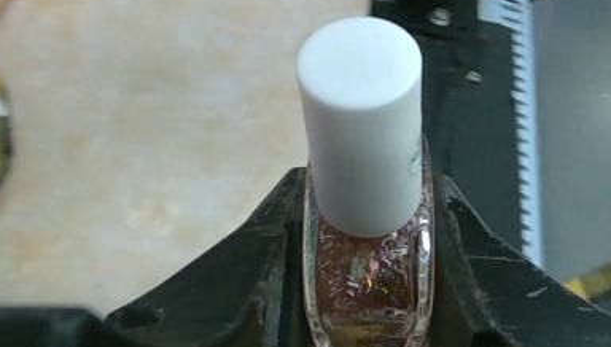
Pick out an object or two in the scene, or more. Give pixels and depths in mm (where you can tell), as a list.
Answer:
- white cap [360,120]: 81 mm
- small glass nail polish bottle [366,271]

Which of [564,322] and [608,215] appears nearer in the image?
[564,322]

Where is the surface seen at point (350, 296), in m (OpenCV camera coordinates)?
(0.007, 0.019, 0.108)

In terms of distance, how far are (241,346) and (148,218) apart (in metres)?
0.35

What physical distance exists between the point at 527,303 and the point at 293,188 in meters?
0.06

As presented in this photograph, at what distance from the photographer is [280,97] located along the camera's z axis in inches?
17.97

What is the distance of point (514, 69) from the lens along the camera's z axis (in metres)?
0.51

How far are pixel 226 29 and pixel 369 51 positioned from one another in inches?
15.63

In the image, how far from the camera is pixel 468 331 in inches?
2.84

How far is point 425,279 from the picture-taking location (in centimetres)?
10.7

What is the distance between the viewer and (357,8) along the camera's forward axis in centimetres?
50.1

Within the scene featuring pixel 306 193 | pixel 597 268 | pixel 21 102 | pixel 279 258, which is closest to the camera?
pixel 279 258

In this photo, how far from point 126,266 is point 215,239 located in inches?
2.00

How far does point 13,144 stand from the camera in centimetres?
40.3

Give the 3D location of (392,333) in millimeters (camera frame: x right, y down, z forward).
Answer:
(14, 25, 111)

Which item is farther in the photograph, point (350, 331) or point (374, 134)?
point (350, 331)

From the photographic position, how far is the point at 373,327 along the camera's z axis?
4.35 inches

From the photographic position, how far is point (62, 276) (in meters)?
0.38
